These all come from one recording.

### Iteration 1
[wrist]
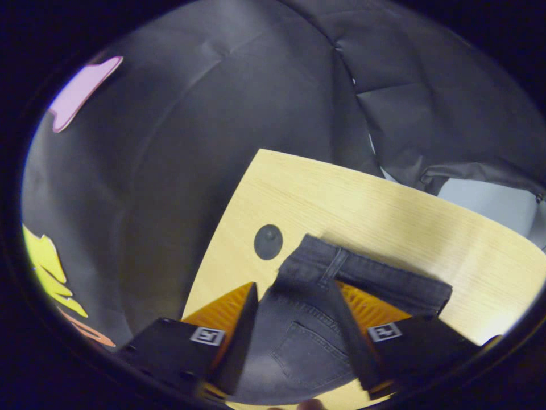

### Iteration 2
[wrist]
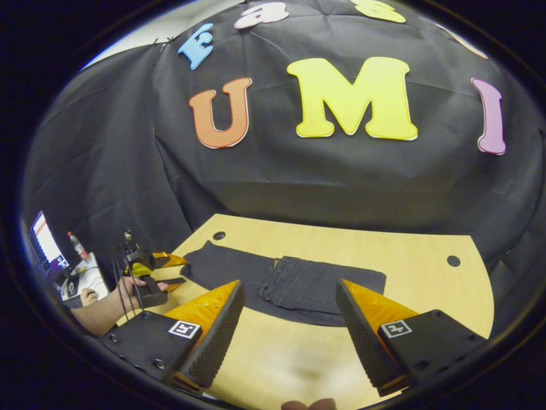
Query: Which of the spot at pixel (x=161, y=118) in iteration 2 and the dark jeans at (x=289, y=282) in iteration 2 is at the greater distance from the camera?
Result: The farther one is the spot at pixel (x=161, y=118) in iteration 2.
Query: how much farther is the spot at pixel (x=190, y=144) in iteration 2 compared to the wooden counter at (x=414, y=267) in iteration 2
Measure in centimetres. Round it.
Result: Looks like 33 centimeters.
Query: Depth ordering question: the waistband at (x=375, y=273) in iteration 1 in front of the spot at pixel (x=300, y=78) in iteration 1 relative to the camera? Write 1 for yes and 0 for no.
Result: 1
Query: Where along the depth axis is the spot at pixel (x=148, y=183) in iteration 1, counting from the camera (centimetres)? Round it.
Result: Maybe 27 centimeters.
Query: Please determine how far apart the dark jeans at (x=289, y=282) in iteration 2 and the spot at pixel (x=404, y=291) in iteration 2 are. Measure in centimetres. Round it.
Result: Straight line: 32 centimeters.
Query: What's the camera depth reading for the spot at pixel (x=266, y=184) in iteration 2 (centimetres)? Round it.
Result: Around 66 centimeters.
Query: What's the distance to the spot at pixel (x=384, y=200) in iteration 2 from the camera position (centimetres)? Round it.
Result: That's 51 centimeters.
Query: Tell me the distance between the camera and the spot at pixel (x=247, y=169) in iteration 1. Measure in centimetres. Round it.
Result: It's 37 centimeters away.
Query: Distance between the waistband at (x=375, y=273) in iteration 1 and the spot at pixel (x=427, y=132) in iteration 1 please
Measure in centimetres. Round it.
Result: Around 73 centimeters, point to point.
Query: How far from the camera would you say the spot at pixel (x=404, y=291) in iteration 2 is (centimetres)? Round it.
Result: About 33 centimeters from the camera.
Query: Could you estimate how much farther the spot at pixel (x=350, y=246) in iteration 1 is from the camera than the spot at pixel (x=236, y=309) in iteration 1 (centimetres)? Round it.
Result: Around 9 centimeters deeper.
